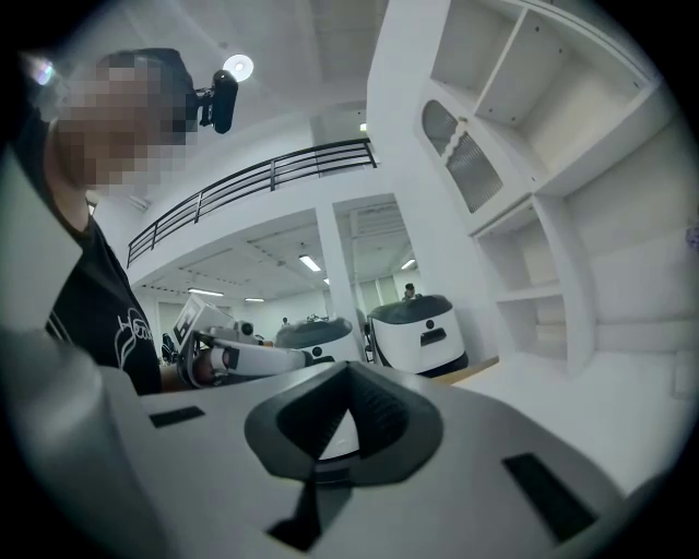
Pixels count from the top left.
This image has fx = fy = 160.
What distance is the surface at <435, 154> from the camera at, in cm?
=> 58.0
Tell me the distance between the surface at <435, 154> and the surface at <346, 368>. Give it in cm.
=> 87.0
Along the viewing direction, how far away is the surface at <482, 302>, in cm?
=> 84.4
